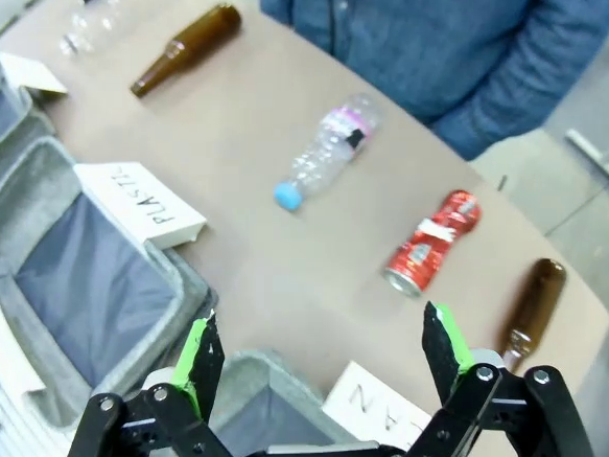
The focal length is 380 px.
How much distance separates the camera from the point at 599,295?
1273 mm

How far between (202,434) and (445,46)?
0.473 m

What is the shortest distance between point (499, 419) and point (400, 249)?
32.9 centimetres

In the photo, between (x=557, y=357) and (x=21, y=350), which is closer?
(x=21, y=350)

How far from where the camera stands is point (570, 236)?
1.351 metres

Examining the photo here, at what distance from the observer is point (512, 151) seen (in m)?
1.461

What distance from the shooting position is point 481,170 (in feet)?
4.685

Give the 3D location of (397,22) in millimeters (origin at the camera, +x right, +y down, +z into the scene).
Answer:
(116, -258, 420)

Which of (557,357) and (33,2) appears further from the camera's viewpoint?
(33,2)

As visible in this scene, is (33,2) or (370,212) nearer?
(370,212)

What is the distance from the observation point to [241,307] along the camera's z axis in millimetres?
418

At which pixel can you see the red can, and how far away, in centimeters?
(431,242), 40.1 centimeters

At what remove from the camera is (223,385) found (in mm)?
359

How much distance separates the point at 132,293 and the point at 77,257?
0.307 ft

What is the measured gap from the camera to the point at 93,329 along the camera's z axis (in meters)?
0.399

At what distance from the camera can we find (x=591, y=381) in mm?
1160

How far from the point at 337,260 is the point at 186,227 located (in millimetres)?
174

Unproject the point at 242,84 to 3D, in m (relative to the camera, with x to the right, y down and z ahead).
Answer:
(-0.087, -0.203, 0.506)
